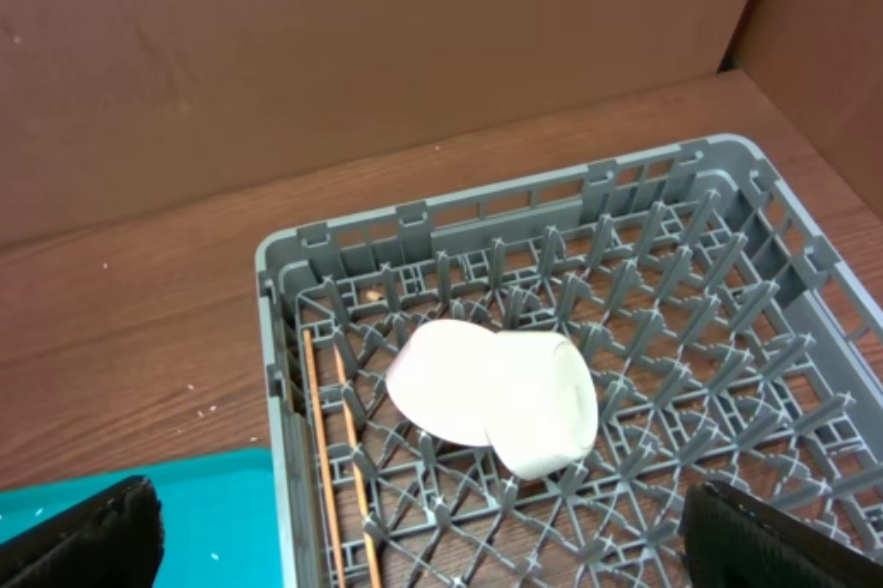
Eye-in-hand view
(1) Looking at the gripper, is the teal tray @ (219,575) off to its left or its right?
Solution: Left, judging by the image.
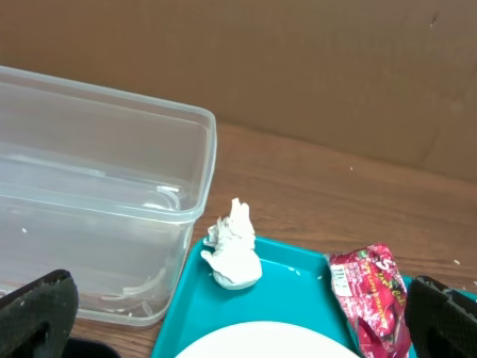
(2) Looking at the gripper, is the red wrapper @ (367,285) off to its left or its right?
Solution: Right, judging by the image.
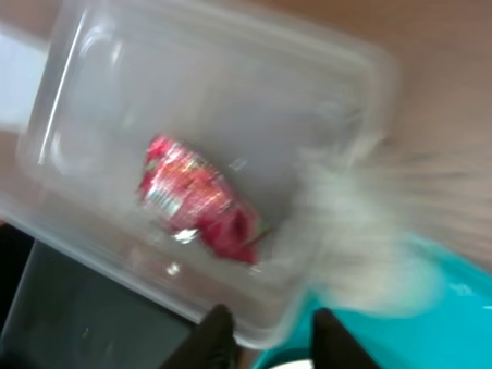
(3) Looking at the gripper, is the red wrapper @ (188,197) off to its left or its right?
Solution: Left, judging by the image.
